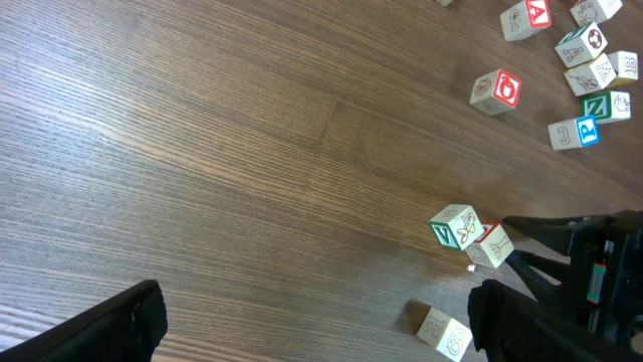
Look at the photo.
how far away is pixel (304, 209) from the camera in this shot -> ~27.6 cm.
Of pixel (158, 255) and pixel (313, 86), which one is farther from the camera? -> Pixel (313, 86).
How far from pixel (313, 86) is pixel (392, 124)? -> ~8.1 cm.
